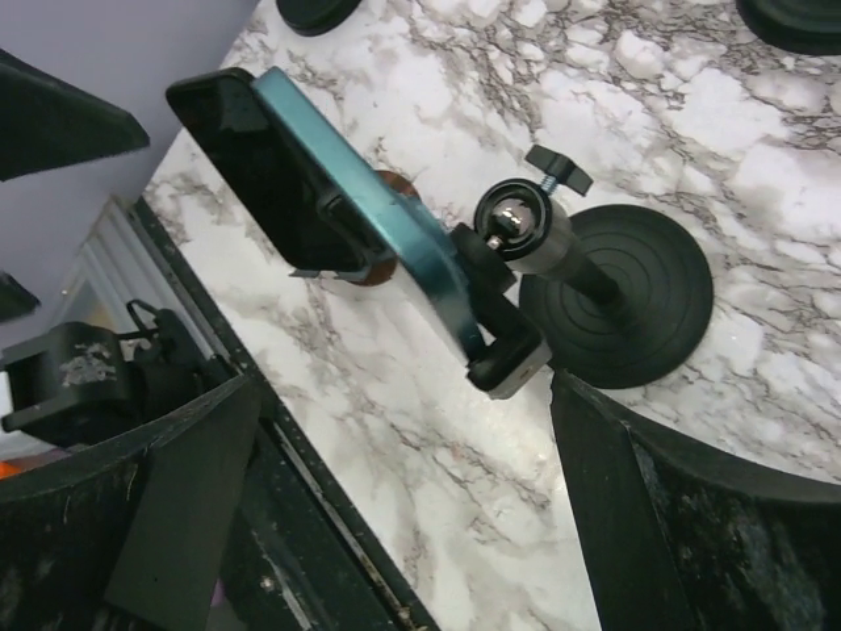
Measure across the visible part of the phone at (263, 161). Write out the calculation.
Actual size: about 15.7 cm
Endpoints: (198, 78), (355, 279)
Size in pixels = sqrt((355 - 198)^2 + (279 - 78)^2) = 255 px
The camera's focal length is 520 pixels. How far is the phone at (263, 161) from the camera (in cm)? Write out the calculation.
Depth = focal length * actual size / size in pixels = 520 * 15.7 / 255 = 32.0 cm
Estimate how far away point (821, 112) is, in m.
0.277
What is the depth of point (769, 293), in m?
0.278
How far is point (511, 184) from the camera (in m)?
0.168
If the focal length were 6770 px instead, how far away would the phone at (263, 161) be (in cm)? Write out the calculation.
Depth = focal length * actual size / size in pixels = 6770 * 15.7 / 255 = 416.8 cm
